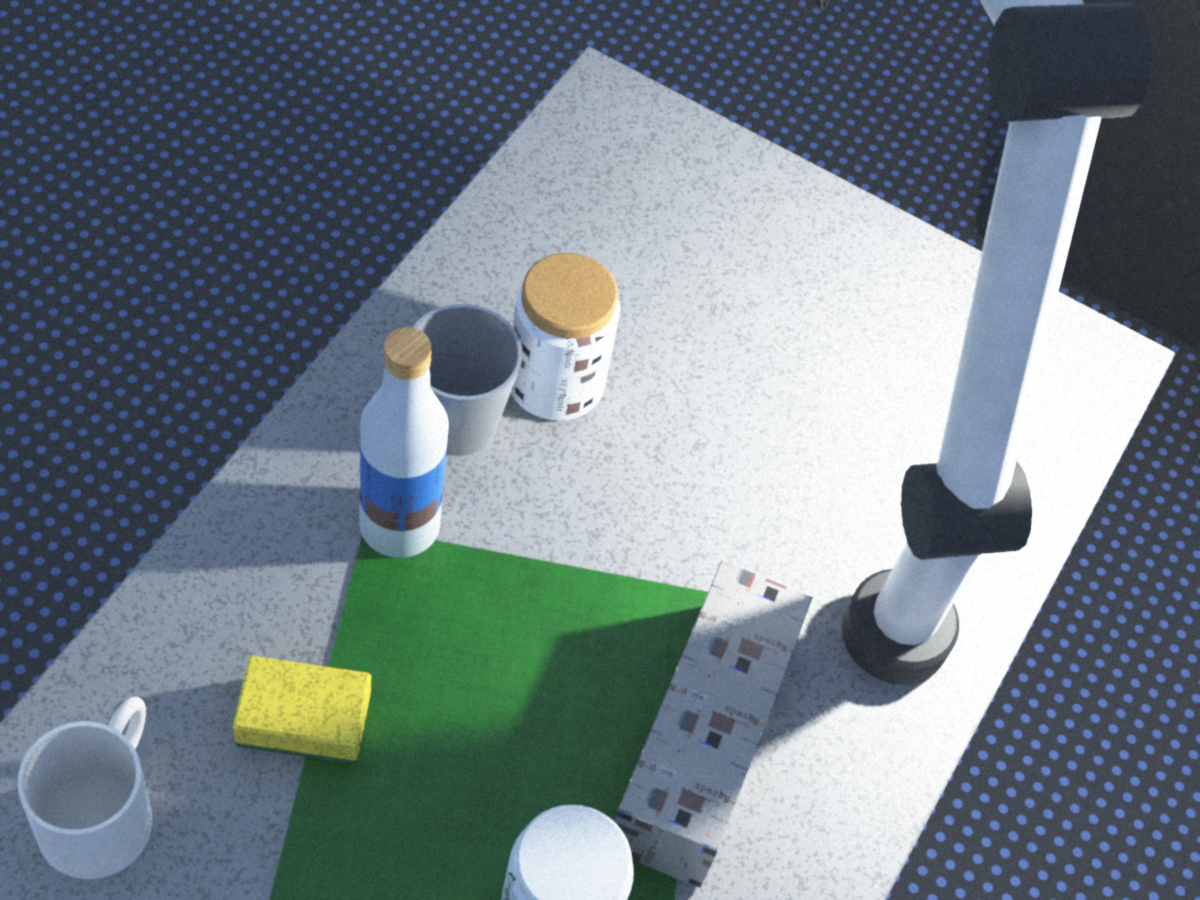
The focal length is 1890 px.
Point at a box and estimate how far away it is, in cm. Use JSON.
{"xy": [711, 723], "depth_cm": 128.0}
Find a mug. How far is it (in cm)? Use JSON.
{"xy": [88, 793], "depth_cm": 127.8}
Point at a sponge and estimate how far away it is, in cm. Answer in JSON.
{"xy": [302, 710], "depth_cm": 129.3}
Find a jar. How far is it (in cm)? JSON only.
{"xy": [564, 335], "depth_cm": 138.6}
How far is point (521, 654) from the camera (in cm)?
137.1
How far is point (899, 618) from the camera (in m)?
1.350
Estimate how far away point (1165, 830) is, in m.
2.166
